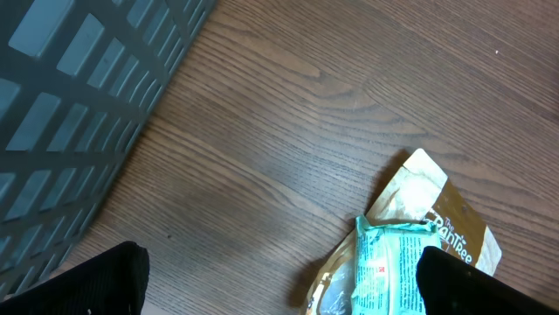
Distance from the fingertips to the packet at x=420, y=197: 21.6 cm.
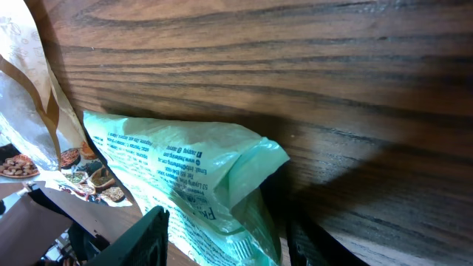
Distance from the fingertips to the teal packet: 3.0 cm.
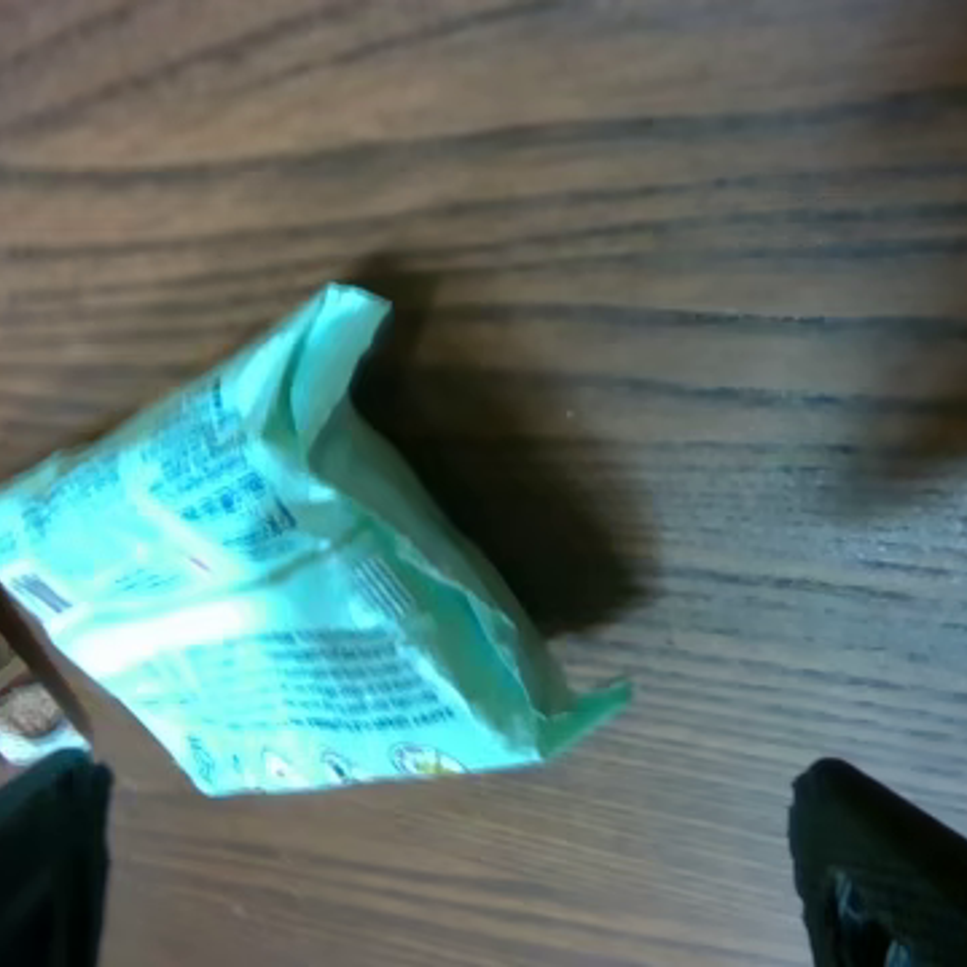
Distance from the fingertips to the teal packet: 5.0 cm.
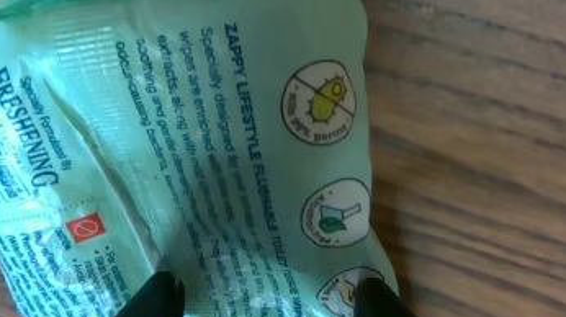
Distance from the fingertips to the teal packet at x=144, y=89: 4.6 cm.
